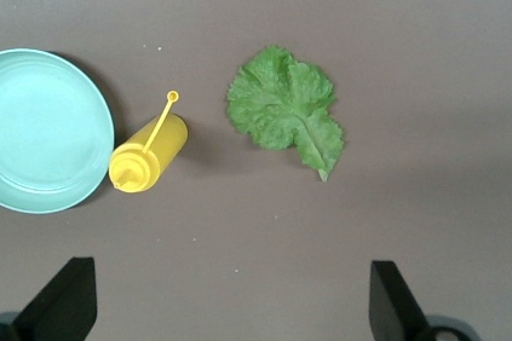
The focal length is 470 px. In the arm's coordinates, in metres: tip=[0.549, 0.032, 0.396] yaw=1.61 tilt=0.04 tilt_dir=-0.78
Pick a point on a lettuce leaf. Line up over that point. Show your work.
Lettuce leaf: at (280, 96)
Going straight down, the gripper lands at: (265, 105)
Error right in the picture ≈ 0.017 m
Error up in the picture ≈ 0.010 m
Picture right, in the arm's axes = (cos(yaw), sin(yaw)) = (cos(1.61), sin(1.61)) = (-0.039, 0.999)
Picture up, in the arm's axes = (-sin(yaw), cos(yaw)) = (-0.999, -0.039)
Move = error right × picture right + error up × picture up = 0.017 × (-0.039, 0.999) + 0.010 × (-0.999, -0.039) = (-0.011, 0.017) m
Target = tip + move = (0.549, 0.032) + (-0.011, 0.017) = (0.538, 0.049) m
Distance to move = √((-0.011)² + 0.017²) = 0.02025 m
Lined up to begin with (within 0.02 m)? 0.02025 ≥ 0.02, so no
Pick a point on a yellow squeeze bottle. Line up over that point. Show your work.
Yellow squeeze bottle: at (142, 159)
Going straight down, the gripper lands at: (265, 105)
Error right in the picture ≈ -0.105 m
Error up in the picture ≈ -0.025 m
Picture right, in the arm's axes = (cos(yaw), sin(yaw)) = (cos(1.61), sin(1.61)) = (-0.039, 0.999)
Picture up, in the arm's axes = (-sin(yaw), cos(yaw)) = (-0.999, -0.039)
Move = error right × picture right + error up × picture up = -0.105 × (-0.039, 0.999) + (-0.025) × (-0.999, -0.039) = (0.029, -0.104) m
Target = tip + move = (0.549, 0.032) + (0.029, -0.104) = (0.578, -0.072) m
Distance to move = √(0.029² + (-0.104)²) = 0.108 m
Lined up to begin with (within 0.02 m)? 0.108 ≥ 0.02, so no
